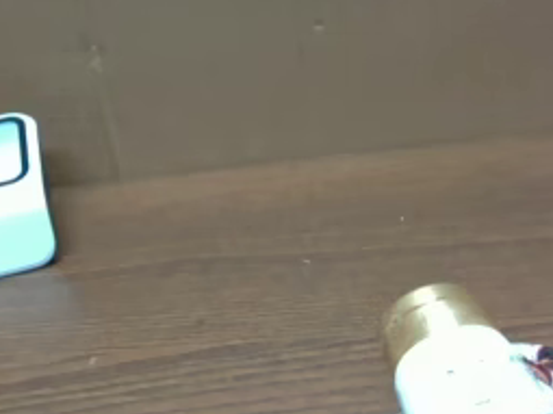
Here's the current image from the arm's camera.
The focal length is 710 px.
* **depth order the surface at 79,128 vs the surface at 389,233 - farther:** the surface at 79,128
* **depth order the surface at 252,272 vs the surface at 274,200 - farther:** the surface at 274,200
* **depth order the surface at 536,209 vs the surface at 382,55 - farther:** the surface at 382,55
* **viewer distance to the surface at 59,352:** 0.42 m
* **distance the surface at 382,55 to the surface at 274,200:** 0.15 m
